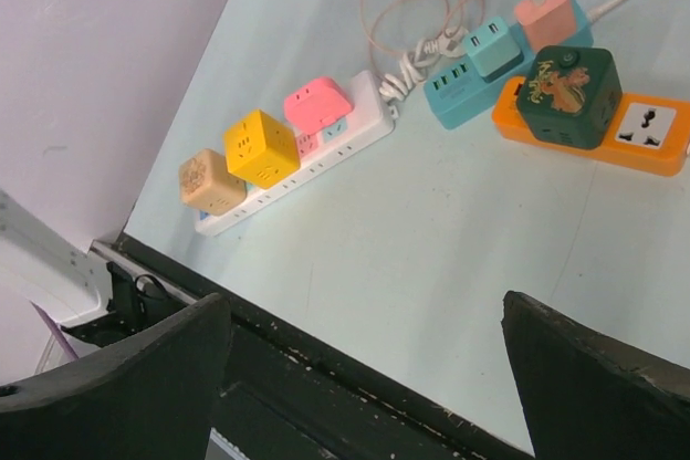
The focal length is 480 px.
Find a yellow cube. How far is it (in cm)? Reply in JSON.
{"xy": [261, 147], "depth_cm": 51.4}
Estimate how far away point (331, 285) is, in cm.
52.5
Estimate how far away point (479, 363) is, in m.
0.416
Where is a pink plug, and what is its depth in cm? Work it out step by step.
Pixel: (316, 105)
Opposite edges: (290, 122), (340, 90)
Apparent size = √((340 − 290)² + (122 − 90)²) = 59 px
Real size ≈ 6.7 cm
Depth = focal length × real size / apparent size = 480 × 6.7 / 59 = 54.5 cm
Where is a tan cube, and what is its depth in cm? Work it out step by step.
Pixel: (212, 188)
Opposite edges: (189, 160), (228, 211)
Apparent size = √((228 − 189)² + (211 − 160)²) = 64 px
Real size ≈ 7.5 cm
Depth = focal length × real size / apparent size = 480 × 7.5 / 64 = 56.2 cm
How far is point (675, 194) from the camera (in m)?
0.369
